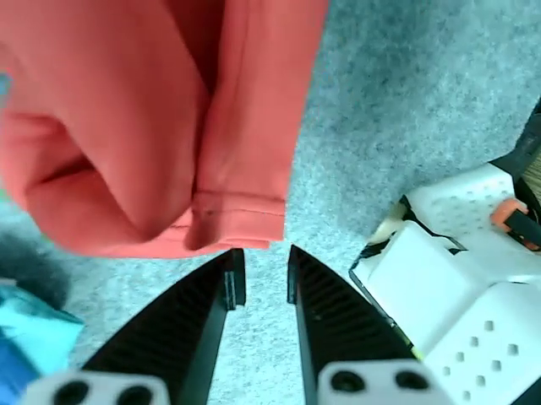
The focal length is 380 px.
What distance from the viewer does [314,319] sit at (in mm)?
94

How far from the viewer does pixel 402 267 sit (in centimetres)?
20.6

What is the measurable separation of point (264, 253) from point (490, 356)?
0.114 metres

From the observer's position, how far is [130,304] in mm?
196

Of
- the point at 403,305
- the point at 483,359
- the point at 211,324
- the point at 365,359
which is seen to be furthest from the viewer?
the point at 403,305

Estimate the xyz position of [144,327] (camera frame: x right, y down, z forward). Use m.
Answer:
(-0.027, 0.031, 0.092)

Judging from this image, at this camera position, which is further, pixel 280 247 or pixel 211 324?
pixel 280 247

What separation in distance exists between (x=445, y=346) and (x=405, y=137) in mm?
102

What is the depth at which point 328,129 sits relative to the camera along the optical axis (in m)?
0.183

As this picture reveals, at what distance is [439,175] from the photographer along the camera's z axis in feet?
0.732

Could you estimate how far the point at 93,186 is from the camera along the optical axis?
140 mm

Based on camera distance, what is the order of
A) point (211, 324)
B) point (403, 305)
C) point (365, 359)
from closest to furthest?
1. point (365, 359)
2. point (211, 324)
3. point (403, 305)

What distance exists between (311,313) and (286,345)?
7.30 inches

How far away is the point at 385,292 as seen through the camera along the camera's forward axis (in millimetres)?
215

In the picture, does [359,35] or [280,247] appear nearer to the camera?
[359,35]

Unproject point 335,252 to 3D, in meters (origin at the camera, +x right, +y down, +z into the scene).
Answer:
(0.044, 0.032, 0.227)

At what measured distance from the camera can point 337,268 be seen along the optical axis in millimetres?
234

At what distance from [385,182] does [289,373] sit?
16.4cm

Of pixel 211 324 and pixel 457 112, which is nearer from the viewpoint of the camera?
pixel 211 324

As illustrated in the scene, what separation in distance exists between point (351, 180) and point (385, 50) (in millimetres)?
65

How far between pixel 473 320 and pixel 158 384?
0.141m

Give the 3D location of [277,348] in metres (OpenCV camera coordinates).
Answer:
(0.012, 0.103, 0.264)

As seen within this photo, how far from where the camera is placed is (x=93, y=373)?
7.6 centimetres
